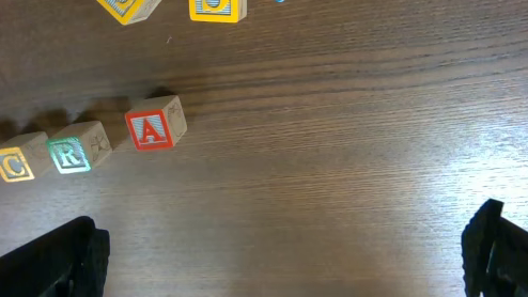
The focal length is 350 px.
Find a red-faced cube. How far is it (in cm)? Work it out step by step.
Position in the image: (156, 120)
Opposite edges: (130, 130), (184, 117)
Apparent size = sqrt((184 - 130)^2 + (130 - 117)^2) = 56 px
Physical size ≈ 4.0 cm
Depth = focal length * physical size / apparent size = 350 * 4.0 / 56 = 25.0 cm
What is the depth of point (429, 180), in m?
0.268
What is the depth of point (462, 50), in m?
0.230
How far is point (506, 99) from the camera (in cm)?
23.8
